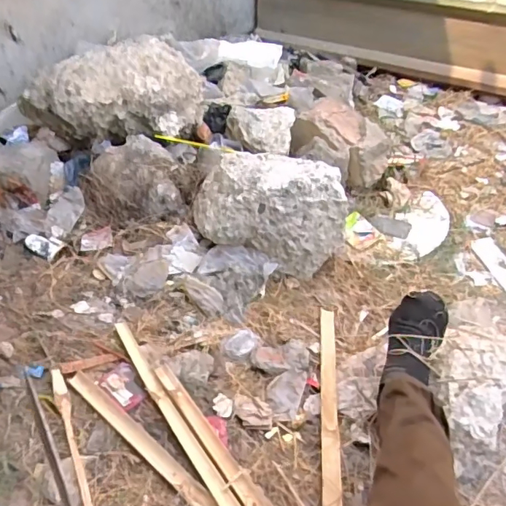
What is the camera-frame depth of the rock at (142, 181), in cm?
127.2
